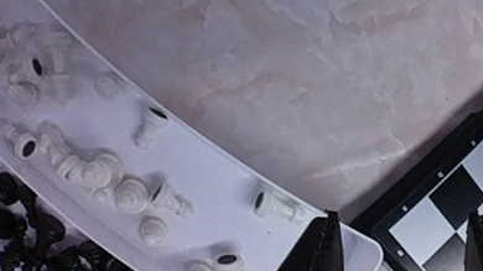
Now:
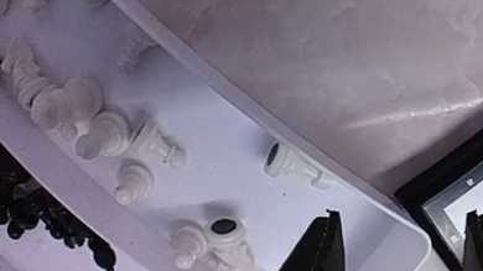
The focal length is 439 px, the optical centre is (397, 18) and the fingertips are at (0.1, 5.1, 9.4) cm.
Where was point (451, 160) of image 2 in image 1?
[389, 194]
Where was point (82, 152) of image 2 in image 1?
[112, 212]
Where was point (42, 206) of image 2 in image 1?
[75, 259]
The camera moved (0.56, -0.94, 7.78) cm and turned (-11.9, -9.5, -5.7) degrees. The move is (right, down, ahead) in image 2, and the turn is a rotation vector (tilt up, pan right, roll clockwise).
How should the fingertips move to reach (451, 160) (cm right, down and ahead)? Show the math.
Match in image 1: (389, 194)
Lens distortion: too large to triangulate
Depth ≈ 18.8 cm
Right of the camera ≈ 2.4 cm
Down from the camera ≈ 6.4 cm
Offset = (right, down, depth) - fingertips = (2.4, 6.4, 18.8) - (0.1, 5.1, 9.4) = (2.3, 1.3, 9.4) cm
If I closed now, would that point be between the fingertips? no
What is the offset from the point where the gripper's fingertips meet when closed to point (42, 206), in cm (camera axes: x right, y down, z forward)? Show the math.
Match in image 1: (75, 259)
Lens distortion: large, but it has little effect on this depth
Corrected for the turn = (75, 259) rotated by (11.9, 9.5, 5.7) degrees = (180, 111)
Disparity in x = 180 - 42 = 138 px
Pixels from centre = 180 - 397 = -217 px
Depth = (focal length × move right - pixels from centre × move ahead) / disparity = (439 × 0.56 - (-217) × 7.78) / 138 = (245.84 - (-1688.26)) / 138 = 1934.1 / 138 = 14.0 cm
Right of the camera ≈ -16.2 cm
Down from the camera ≈ 8.5 cm
Offset = (right, down, depth) - fingertips = (-16.2, 8.5, 14.0) - (0.1, 5.1, 9.4) = (-16.3, 3.4, 4.6) cm
If I closed now, would that point be between the fingertips? no
